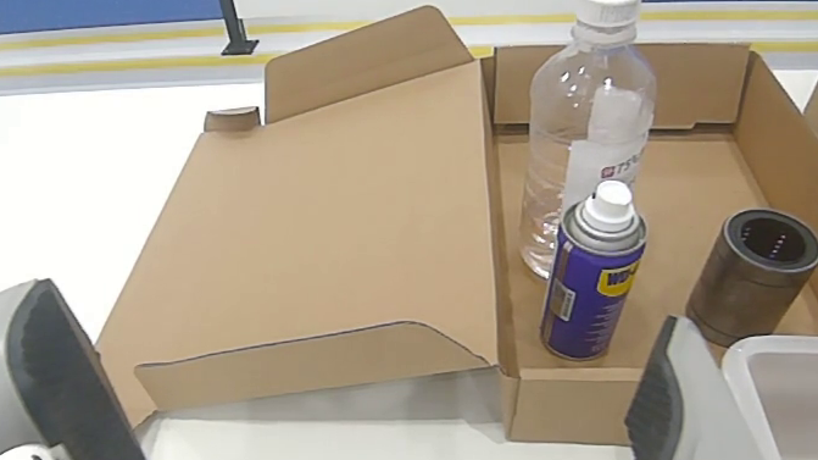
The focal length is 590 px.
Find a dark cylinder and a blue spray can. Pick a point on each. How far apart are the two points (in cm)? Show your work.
Dark cylinder: pixel (763, 256), depth ≈ 33.1 cm
Blue spray can: pixel (601, 238), depth ≈ 28.8 cm
Difference in the image plane ≈ 11.3 cm
Depth difference = 33.1 - 28.8 = 4.3 cm
Straight-line distance = √(difference in the image plane² + depth difference²) = √(11.3² + 4.3²) = 12.1 cm
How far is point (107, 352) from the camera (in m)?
0.393
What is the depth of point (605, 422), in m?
0.304
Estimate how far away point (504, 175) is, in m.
0.481
